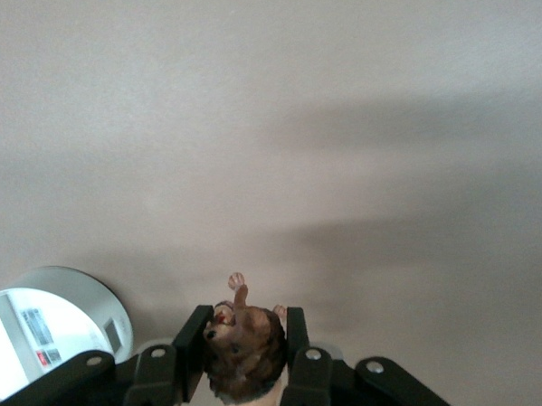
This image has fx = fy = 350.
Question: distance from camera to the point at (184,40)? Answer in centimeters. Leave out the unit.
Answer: 23.6

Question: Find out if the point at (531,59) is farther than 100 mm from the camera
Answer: Yes.

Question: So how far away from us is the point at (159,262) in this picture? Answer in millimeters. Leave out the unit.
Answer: 279

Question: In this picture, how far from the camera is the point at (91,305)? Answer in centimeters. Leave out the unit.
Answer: 26.5

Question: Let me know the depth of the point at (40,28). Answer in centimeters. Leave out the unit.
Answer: 23.7

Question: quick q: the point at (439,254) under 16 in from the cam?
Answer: Yes.

